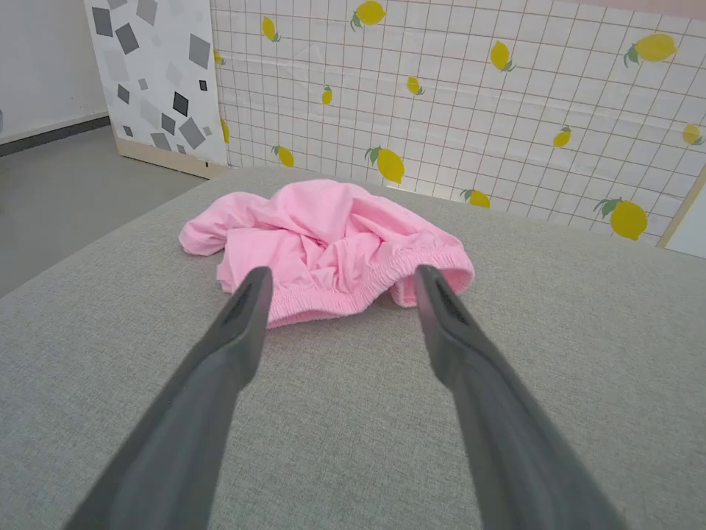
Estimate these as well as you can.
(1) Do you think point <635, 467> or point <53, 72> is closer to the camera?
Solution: point <635, 467>
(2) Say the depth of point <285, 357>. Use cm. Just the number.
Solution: 24.6
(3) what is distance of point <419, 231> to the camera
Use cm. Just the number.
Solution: 26.6
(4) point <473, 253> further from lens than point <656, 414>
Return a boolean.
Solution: true
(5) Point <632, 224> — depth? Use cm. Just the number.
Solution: 80.1
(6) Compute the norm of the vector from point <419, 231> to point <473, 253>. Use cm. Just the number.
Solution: 12.6
